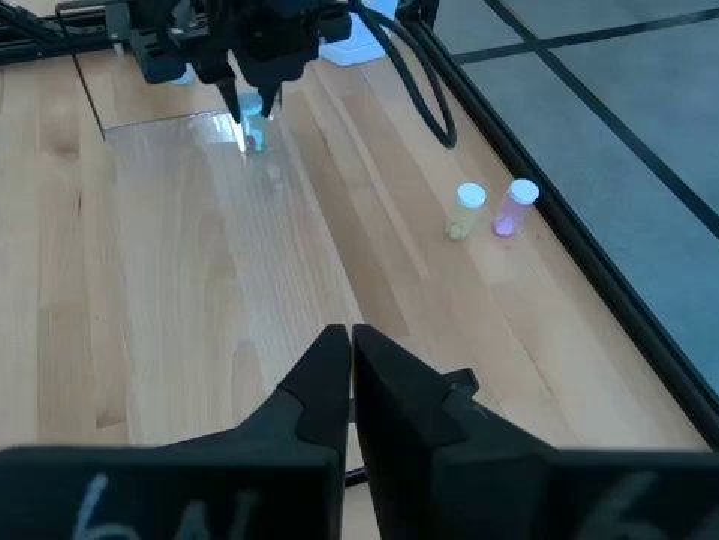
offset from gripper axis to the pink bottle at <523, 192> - Right 20.6 centimeters, then down 4.3 centimeters
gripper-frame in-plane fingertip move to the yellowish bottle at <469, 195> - Right 15.3 centimeters, then down 4.5 centimeters
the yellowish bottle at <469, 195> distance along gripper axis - 36.2 centimeters
